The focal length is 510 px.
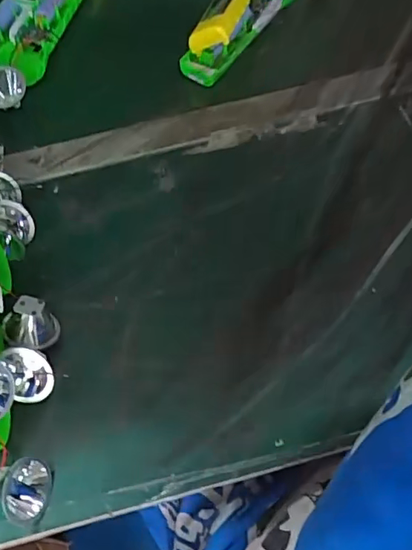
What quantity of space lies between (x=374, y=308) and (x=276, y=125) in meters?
0.199

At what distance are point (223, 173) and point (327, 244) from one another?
111 millimetres

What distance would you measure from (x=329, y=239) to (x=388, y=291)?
0.065m

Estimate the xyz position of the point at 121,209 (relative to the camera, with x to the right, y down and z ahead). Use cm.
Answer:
(-7.8, -5.9, 46.6)

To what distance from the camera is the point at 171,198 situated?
47.1 cm

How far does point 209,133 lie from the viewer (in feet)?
1.655

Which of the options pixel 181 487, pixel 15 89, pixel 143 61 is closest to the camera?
pixel 181 487

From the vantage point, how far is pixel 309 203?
0.472 m

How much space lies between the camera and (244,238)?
0.467 m

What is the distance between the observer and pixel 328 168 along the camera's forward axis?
0.479m

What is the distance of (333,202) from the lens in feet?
1.539

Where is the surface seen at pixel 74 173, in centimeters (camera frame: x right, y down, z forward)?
(-12.4, -9.4, 47.7)

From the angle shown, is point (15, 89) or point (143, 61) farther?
point (143, 61)

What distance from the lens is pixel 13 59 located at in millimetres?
512

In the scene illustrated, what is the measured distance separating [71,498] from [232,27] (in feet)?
1.453

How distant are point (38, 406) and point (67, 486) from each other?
63 mm

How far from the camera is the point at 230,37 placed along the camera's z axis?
0.516 metres

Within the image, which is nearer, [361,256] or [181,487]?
[181,487]

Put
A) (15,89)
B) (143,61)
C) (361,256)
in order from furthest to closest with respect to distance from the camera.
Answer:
(143,61) → (15,89) → (361,256)

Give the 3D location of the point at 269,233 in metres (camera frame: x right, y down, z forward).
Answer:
(0.054, -0.035, 0.469)

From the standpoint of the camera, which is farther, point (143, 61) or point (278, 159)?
point (143, 61)

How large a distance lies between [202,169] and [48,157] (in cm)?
14.4

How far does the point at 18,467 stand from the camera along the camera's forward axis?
331 millimetres
